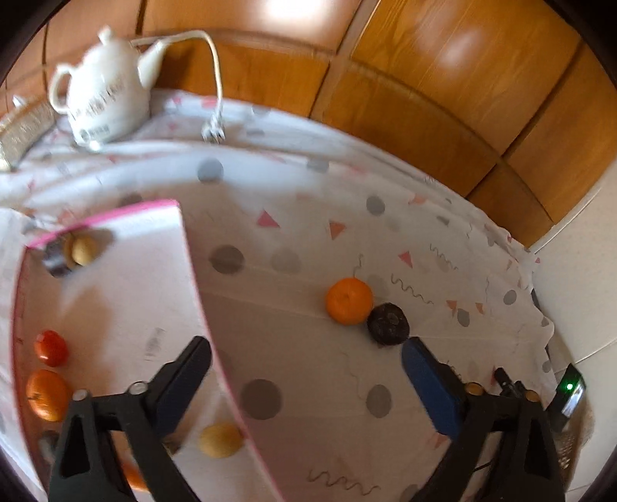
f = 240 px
- camera to the yellowish fruit near (221, 439) distance pls
A: 10.8 centimeters B: 3.5 centimeters C: 2.0 centimeters D: 6.2 centimeters
- A
- From the camera's point of view, is the patterned cloth near (309, 270) more than 43 centimeters away?
A: Yes B: No
- B
- Of the dark round fruit near (388, 323) and the pink-rimmed tray near (185, 247), which lies nearer to the camera?
A: the pink-rimmed tray B: the dark round fruit
- A
- Measure how far the pink-rimmed tray near (185, 247) and the patterned cloth near (309, 270) are from each other.
A: 11.6 centimeters B: 2.5 centimeters C: 1.1 centimeters D: 5.4 centimeters
- A
- the depth at pixel (115, 229)?
A: 29.3 centimeters B: 16.2 centimeters
- B
- please estimate depth for pixel (300, 278)
A: 13.0 centimeters B: 22.0 centimeters
- B
- Pixel (387, 312) is how far from the camera?
A: 2.7 centimeters B: 20.9 centimeters C: 5.4 centimeters D: 10.6 centimeters
- B
